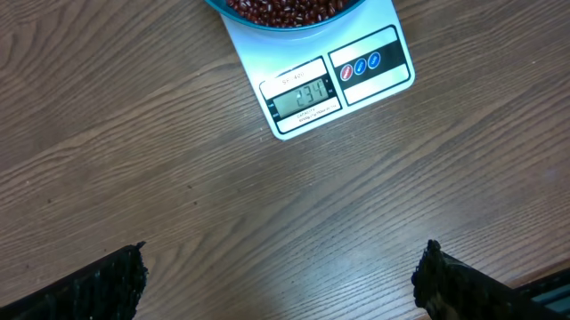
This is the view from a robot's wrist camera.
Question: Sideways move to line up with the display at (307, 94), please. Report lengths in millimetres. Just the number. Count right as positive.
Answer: 22

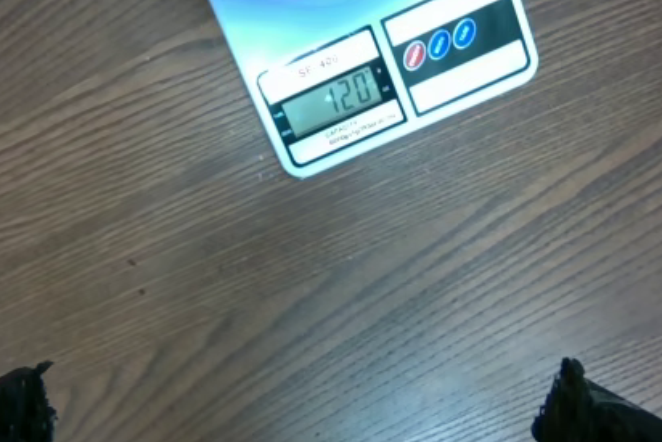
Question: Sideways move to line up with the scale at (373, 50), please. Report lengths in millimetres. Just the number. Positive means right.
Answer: 37

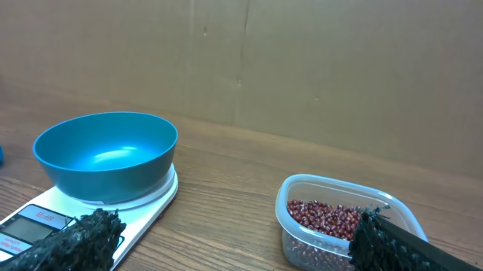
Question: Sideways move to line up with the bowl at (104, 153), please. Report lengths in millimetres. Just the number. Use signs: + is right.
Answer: -213

